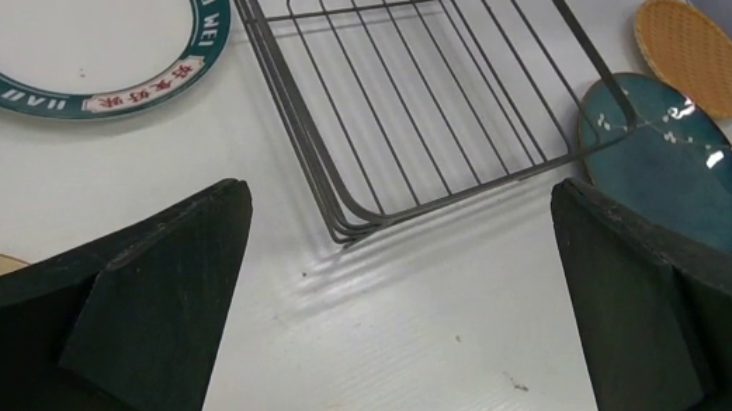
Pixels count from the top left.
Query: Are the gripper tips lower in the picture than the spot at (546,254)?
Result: No.
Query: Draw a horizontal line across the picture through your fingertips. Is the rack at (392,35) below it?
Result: No.
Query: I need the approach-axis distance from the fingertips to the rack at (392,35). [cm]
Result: 30.4 centimetres more.
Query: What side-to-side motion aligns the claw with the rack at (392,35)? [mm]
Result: About 21 millimetres to the left.
